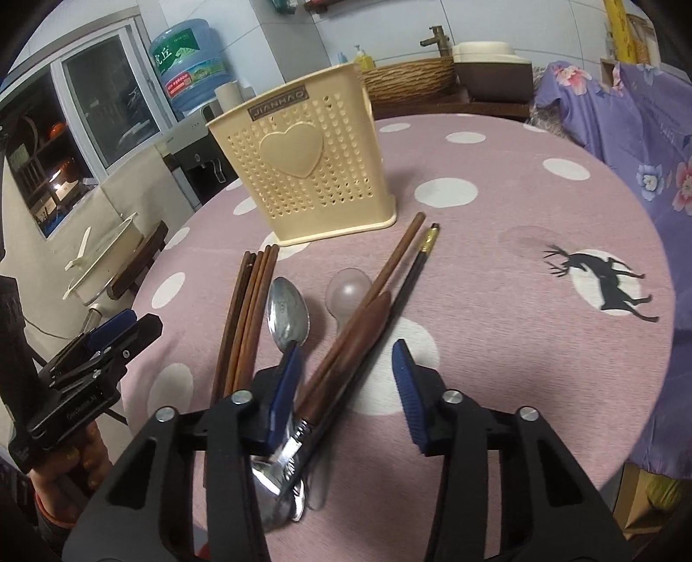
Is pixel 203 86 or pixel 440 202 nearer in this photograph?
pixel 440 202

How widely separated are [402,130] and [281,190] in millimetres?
372

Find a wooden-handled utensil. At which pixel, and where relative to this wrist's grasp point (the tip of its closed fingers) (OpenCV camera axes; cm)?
[363,329], offset (0.9, -0.7, 2.7)

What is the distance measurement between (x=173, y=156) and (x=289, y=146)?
1.04m

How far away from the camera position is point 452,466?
0.05m

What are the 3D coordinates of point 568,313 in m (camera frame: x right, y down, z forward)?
(0.145, 0.023, 0.129)

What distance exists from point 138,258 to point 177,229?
1.941ft

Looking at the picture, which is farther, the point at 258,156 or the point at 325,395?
the point at 258,156

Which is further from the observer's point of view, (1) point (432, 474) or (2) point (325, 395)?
(2) point (325, 395)

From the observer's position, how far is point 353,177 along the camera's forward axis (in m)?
0.22

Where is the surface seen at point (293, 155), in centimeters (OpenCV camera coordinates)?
(-4.5, -10.5, 20.6)

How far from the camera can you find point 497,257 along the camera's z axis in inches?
7.19

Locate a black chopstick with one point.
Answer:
(415, 268)

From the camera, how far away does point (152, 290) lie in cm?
33.6

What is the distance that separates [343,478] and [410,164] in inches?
14.45

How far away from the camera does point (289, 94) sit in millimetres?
165

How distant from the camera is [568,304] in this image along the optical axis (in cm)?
13.3

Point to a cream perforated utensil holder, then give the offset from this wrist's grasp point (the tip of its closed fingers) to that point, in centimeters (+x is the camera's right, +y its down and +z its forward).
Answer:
[312, 173], offset (-3.2, -12.9, 9.0)

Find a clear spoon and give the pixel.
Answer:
(348, 290)

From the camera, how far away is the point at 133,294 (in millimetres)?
468

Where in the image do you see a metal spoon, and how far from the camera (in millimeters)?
(288, 316), 167 millimeters

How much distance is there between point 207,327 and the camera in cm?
23.0
